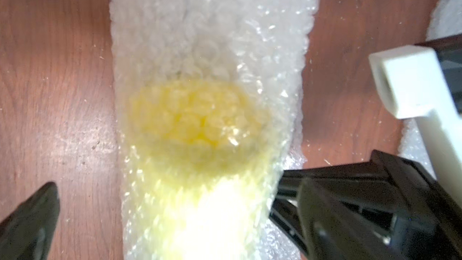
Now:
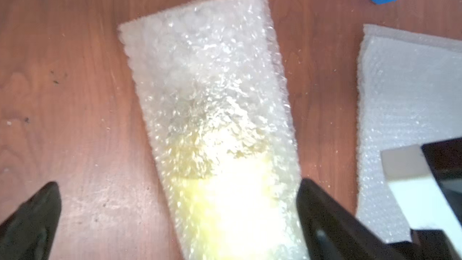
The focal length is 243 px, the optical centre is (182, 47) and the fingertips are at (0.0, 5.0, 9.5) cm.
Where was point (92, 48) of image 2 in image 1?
out of view
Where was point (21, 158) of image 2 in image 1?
out of view
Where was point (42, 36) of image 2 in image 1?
out of view
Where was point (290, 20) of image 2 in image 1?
out of view
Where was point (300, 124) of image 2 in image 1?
[343, 85]
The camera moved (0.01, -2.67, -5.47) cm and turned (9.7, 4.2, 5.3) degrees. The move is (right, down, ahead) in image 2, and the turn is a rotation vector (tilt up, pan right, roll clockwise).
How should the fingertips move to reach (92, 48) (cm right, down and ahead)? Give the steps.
Match in image 1: out of view, so can't triangulate
Depth by eye ≈ 20.6 cm
Right of the camera = (x − centre x) × depth / focal length = (92 − 182) × 20.6 / 243 = -7.6 cm
Down from the camera = (y − centre y) × depth / focal length = (48 − 47) × 20.6 / 243 = 0.1 cm
Offset = (right, down, depth) − fingertips = (-7.6, 0.1, 20.6) − (0.0, 5.0, 9.5) = (-7.6, -4.9, 11.1) cm
Would the fingertips close on that exact spot? no
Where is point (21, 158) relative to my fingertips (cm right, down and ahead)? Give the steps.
Match in image 1: out of view, so can't triangulate
Depth by eye ≈ 18.7 cm
Right of the camera ≈ -12.5 cm
Down from the camera ≈ 8.0 cm
Offset = (right, down, depth) − fingertips = (-12.5, 8.0, 18.7) − (0.0, 5.0, 9.5) = (-12.5, 3.0, 9.2) cm
Would the fingertips close on that exact spot? no
